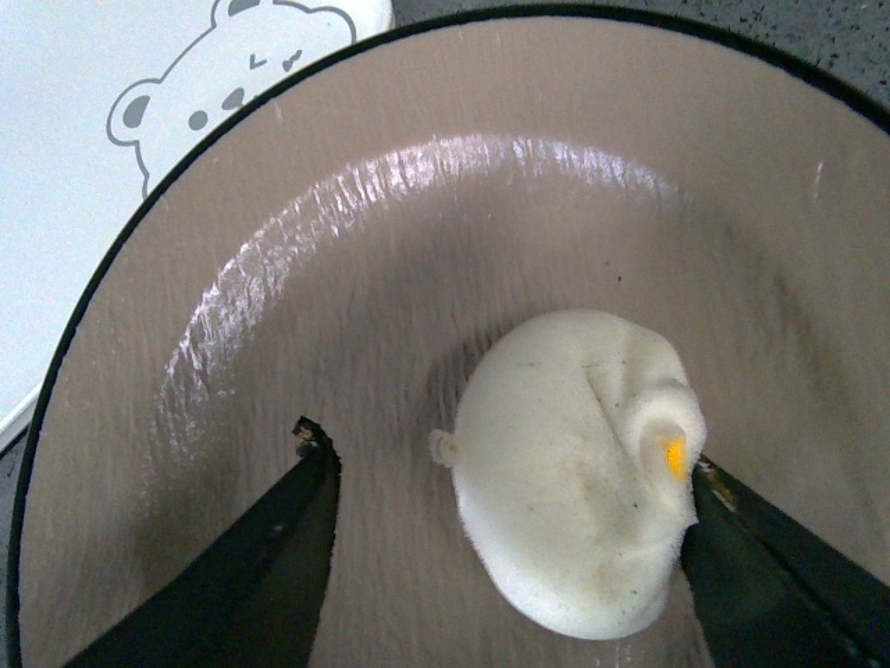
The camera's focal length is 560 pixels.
How far into the scene is the bun at 577,475, counting from the camera (cm)?
approx. 8.8 cm
How far into the scene is the plate at 419,224, counting from the camera (cm)?
approx. 15.1 cm
how wide the bun at 577,475 is (cm)?
approx. 4.4 cm
